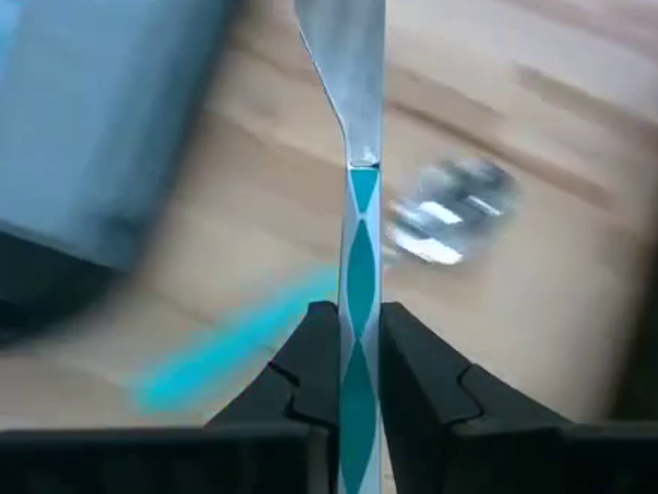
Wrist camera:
- Could you estimate how far the surface at (179, 238) is from the camera?
- 227 mm
- i need the depth for the surface at (408, 60)
- 248 mm
- So how far away from us is the surface at (208, 323) in this picture?
- 227 mm
- Estimate, in the real 3D scene, the distance from the surface at (466, 470) to the surface at (607, 151).
- 250 mm
- How far is the surface at (466, 470) from me, looking through this camera?
- 61 mm
- Is the separation between the surface at (351, 307) and the camera under 200 mm? Return a boolean.
- true
- Need depth of the surface at (551, 20) from the camera.
- 260 mm
- Distance of the surface at (607, 151) from camera < 400 mm? Return a boolean.
- true
